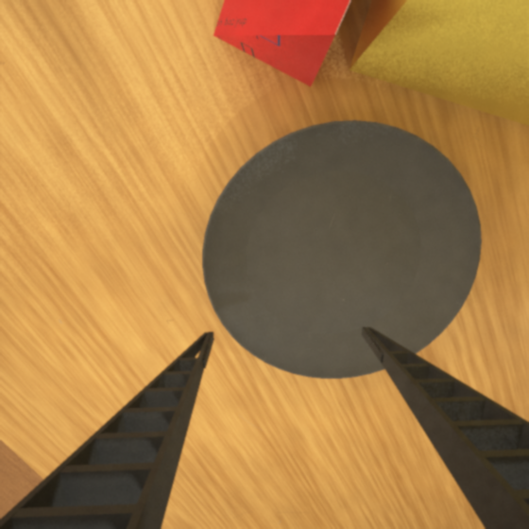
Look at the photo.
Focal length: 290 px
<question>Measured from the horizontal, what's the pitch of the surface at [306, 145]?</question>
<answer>37°</answer>
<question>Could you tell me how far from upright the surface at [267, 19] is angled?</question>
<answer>38°</answer>
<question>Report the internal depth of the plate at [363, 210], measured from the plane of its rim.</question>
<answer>0.015 m</answer>
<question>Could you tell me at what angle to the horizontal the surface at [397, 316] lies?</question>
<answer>30°</answer>
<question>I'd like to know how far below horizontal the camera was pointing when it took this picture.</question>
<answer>69°</answer>
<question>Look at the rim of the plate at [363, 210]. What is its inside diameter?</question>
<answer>0.138 m</answer>
